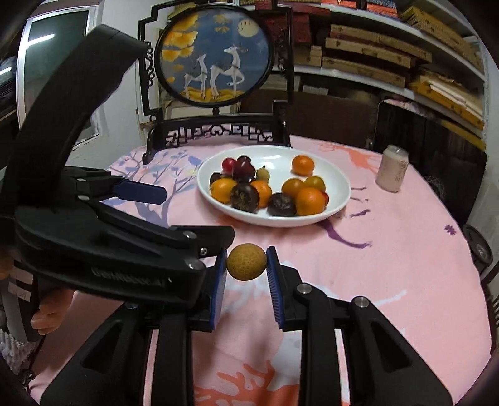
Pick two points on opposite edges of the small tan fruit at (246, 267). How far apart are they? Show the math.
Real size ≈ 2.4 cm
Edge pixels: (246, 243), (246, 281)
Apparent size = 281 - 243 = 38 px
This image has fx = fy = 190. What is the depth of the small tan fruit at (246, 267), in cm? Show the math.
Depth = focal length · real size / apparent size = 190 · 2.4 / 38 = 12.0 cm
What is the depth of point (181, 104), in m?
1.260
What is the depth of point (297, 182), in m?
0.276
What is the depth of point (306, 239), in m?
0.234
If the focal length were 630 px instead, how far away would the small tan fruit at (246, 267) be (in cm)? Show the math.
Depth = focal length · real size / apparent size = 630 · 2.4 / 38 = 39.8 cm
